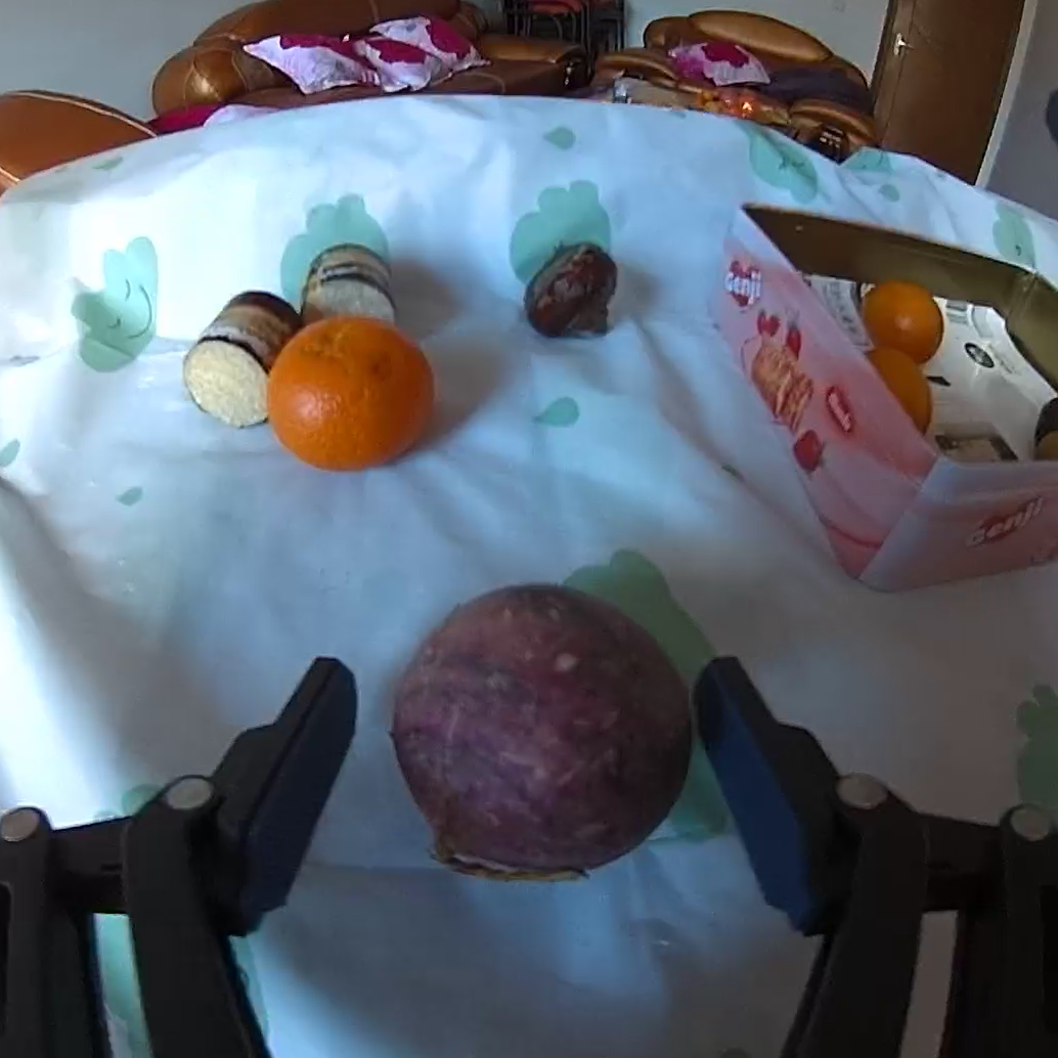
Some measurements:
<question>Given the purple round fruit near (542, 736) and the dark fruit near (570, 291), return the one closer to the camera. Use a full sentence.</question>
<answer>Measured from the camera, the closer of the purple round fruit near (542, 736) and the dark fruit near (570, 291) is the purple round fruit.</answer>
